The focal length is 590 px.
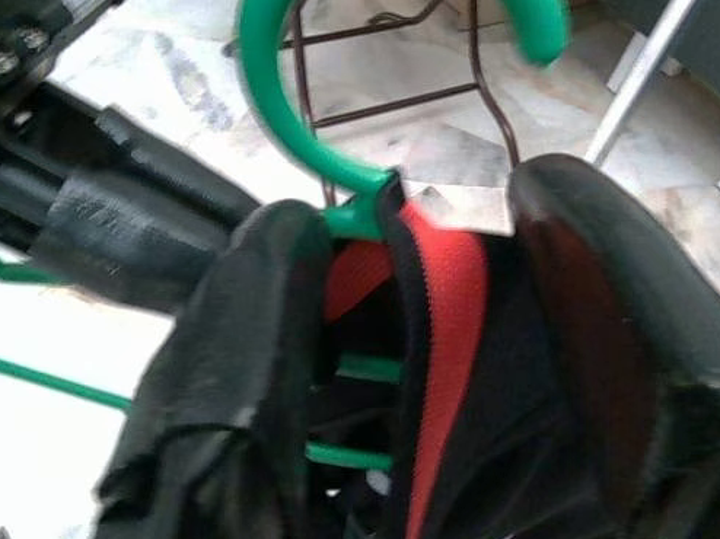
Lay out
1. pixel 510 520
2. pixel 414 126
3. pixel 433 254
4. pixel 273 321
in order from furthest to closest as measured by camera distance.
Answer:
pixel 414 126, pixel 510 520, pixel 433 254, pixel 273 321

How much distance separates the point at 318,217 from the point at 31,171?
0.07 meters

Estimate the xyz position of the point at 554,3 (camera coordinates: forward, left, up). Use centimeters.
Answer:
(7.5, -2.5, 3.4)

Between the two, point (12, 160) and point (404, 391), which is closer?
point (404, 391)

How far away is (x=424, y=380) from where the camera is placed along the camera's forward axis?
9.0cm

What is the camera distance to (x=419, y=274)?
0.09 meters

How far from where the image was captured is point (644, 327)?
6.1 centimetres

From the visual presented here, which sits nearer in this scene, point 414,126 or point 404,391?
point 404,391

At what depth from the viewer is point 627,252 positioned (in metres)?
0.07

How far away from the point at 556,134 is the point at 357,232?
1.17 meters

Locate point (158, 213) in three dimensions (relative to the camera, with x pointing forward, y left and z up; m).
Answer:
(0.123, 0.042, 0.012)

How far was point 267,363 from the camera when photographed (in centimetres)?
6.4

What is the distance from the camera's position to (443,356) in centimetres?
9.0

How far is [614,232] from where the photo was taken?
70 millimetres

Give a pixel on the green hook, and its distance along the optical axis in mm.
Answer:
(265, 35), 78 mm

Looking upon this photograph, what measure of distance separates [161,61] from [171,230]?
1140mm

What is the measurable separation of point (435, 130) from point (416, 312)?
1.08m

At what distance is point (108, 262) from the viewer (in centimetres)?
12.1
